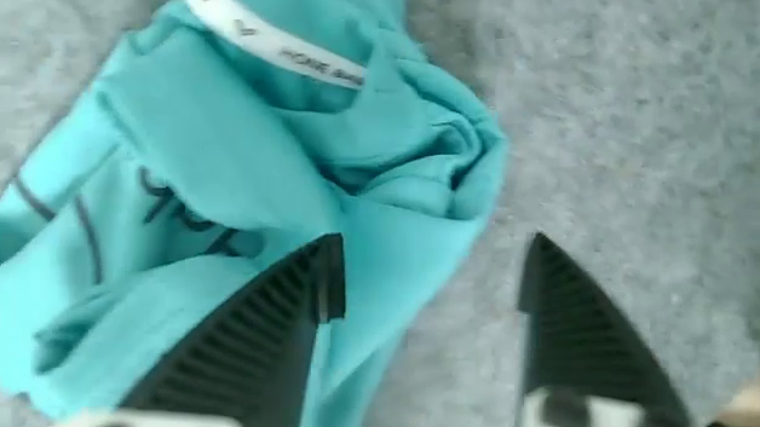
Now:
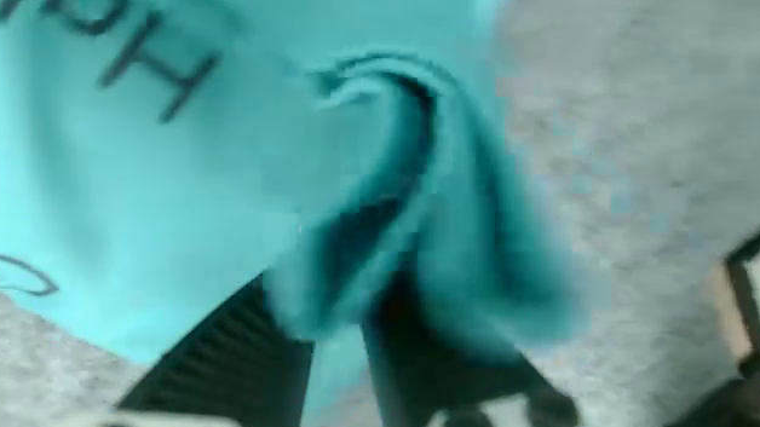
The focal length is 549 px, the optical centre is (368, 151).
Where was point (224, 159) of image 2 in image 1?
hidden
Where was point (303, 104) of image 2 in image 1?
hidden
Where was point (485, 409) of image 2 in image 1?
on the gripper
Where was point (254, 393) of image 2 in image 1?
on the gripper
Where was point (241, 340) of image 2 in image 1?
on the gripper
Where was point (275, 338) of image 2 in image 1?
on the gripper
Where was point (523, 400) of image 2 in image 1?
on the gripper
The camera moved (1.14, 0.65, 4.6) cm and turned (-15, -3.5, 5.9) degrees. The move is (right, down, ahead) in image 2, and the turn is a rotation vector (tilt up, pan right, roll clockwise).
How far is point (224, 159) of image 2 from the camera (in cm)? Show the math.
Same point in image 1: hidden, so can't triangulate
Depth ~ 12.4 cm
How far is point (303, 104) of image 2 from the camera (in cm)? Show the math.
Same point in image 1: hidden, so can't triangulate
Depth ~ 11.7 cm
